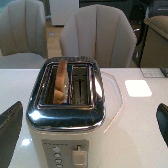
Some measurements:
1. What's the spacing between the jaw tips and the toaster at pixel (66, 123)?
19.2 centimeters
